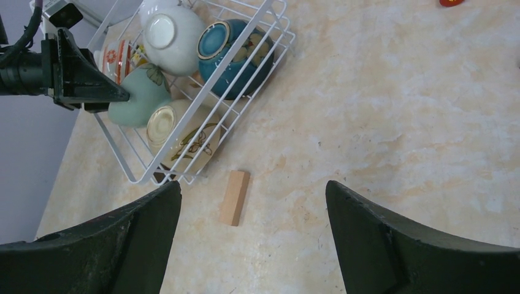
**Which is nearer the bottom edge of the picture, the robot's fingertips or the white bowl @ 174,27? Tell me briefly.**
The robot's fingertips are closer to the bottom edge than the white bowl @ 174,27.

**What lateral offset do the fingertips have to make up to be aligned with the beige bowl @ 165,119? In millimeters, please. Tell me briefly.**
Just about 131 millimetres left.

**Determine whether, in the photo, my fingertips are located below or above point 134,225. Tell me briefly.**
The fingertips appear above point 134,225 in the photo.

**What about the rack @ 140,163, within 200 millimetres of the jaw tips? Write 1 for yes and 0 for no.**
0

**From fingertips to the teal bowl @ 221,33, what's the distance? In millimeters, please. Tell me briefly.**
I estimate 284 millimetres.

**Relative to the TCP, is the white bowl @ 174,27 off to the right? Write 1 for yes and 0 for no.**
0

